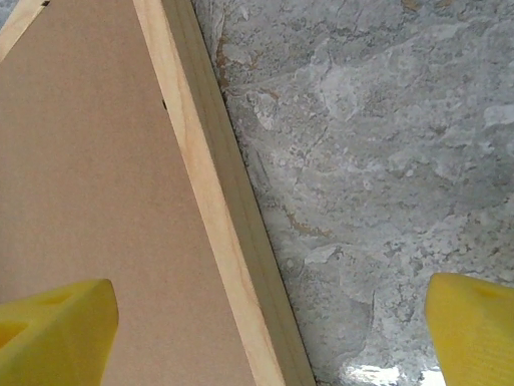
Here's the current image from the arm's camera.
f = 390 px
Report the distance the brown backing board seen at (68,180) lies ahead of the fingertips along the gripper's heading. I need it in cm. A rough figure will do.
Around 12cm to go.
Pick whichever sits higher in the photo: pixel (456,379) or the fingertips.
In the photo, the fingertips appear higher than pixel (456,379).
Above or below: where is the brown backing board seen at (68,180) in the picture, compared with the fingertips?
The brown backing board seen at (68,180) appears above the fingertips in the picture.
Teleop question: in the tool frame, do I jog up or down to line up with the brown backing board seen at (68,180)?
Go down.
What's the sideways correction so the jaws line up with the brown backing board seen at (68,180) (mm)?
It's 109mm to the left.
